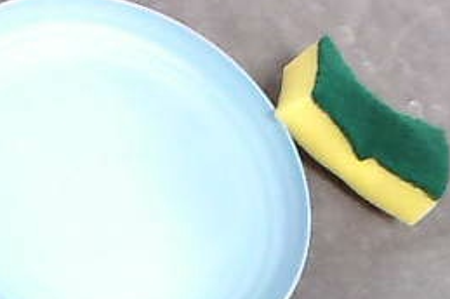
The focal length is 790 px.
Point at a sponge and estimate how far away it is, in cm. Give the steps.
Pixel: (383, 150)
Edge pixels: (285, 67), (440, 196)
Size in the image = √((440 - 285)² + (196 - 67)²) = 202 px
True size ≈ 11.3 cm
Depth = focal length × true size / size in the image = 790 × 11.3 / 202 = 44.2 cm
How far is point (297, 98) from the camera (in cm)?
42.9
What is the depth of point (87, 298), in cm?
36.1
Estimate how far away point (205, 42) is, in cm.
43.6
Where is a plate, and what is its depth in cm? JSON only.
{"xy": [108, 174], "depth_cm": 39.6}
